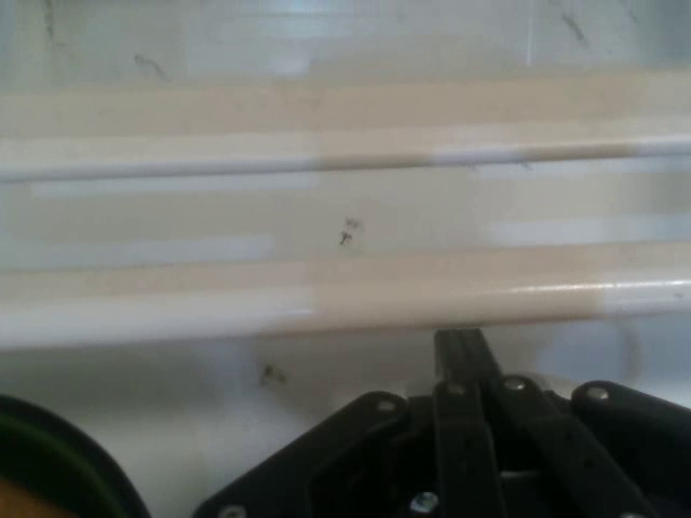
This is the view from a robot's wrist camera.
Quick check: how far is the handle bar at (346, 307) from the surface at (605, 329) in centimetres? Leave out the unit.
17.5
How much extra distance from the camera does the surface at (274, 17) have compared with the handle bar at (346, 307) in centimetres? Leave out the unit.
18.2
Estimate depth: the surface at (208, 379). Measure in centimetres. Leave out the unit.
28.1
Do you think the surface at (620, 124) or the surface at (605, 329) is closer to the camera?
surface at (620, 124)
How much is the distance from the surface at (208, 379) to the surface at (302, 393) in centimetres? Leave out the unit.
4.1
how far is it the surface at (620, 124) to the surface at (490, 246)
Measure in centimetres. Leave out the unit.
16.6
